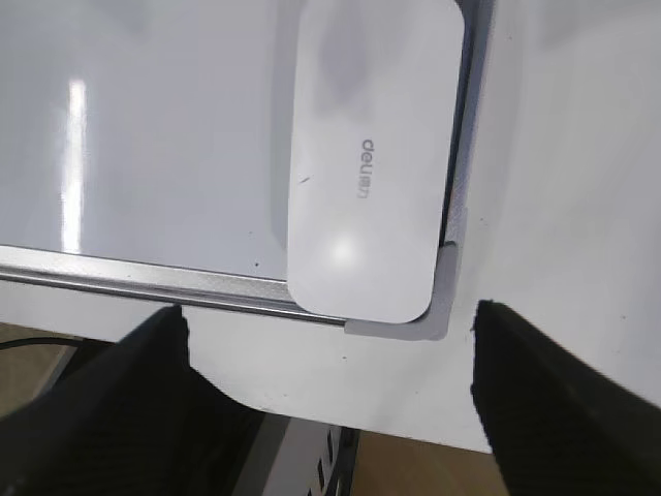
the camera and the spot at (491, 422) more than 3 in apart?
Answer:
yes
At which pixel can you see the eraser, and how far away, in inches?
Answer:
(371, 155), 8 in
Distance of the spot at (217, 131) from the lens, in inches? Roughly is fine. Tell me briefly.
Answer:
Around 9 in.
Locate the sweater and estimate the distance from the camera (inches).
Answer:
I don't see any sweater in this image.
